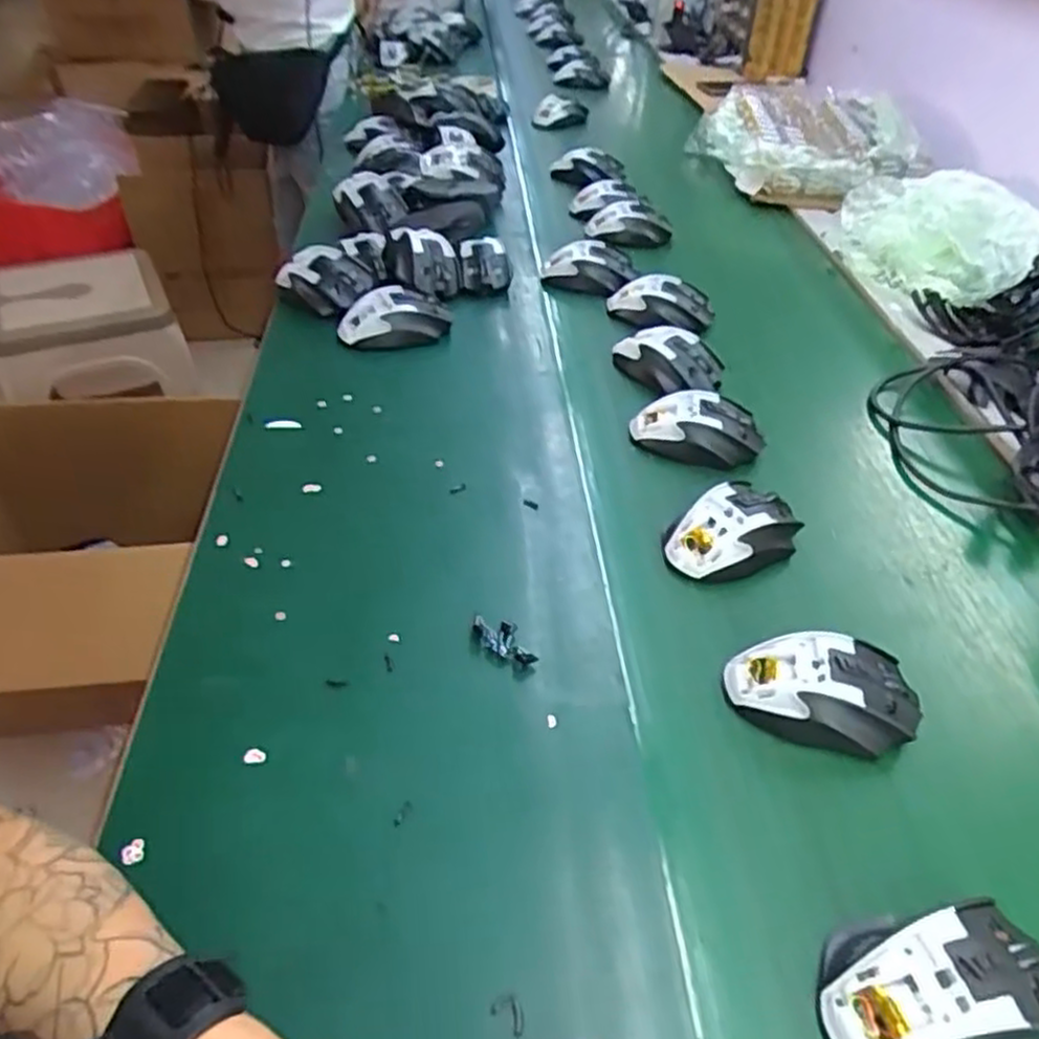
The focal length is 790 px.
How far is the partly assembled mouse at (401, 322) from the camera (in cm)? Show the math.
Opposite edges: (337, 325), (451, 325)
Real size ≈ 11.8 cm
Size in the image = 451 − 337 = 114 px
Distance = focal length × real size / size in the image = 790 × 11.8 / 114 = 81.8 cm
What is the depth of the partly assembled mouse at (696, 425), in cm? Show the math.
Opposite edges: (629, 421), (764, 445)
Real size ≈ 12.4 cm
Size in the image = √((764 − 629)² + (445 − 421)²) = 137 px
Distance = focal length × real size / size in the image = 790 × 12.4 / 137 = 71.5 cm
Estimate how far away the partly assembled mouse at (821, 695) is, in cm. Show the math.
Opposite edges: (723, 668), (922, 711)
Real size ≈ 12.9 cm
Size in the image = √((922 − 723)² + (711 − 668)²) = 204 px
Distance = focal length × real size / size in the image = 790 × 12.9 / 204 = 50.0 cm
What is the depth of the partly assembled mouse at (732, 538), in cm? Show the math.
Opposite edges: (666, 529), (800, 529)
Real size ≈ 10.4 cm
Size in the image = 800 − 666 = 134 px
Distance = focal length × real size / size in the image = 790 × 10.4 / 134 = 61.3 cm
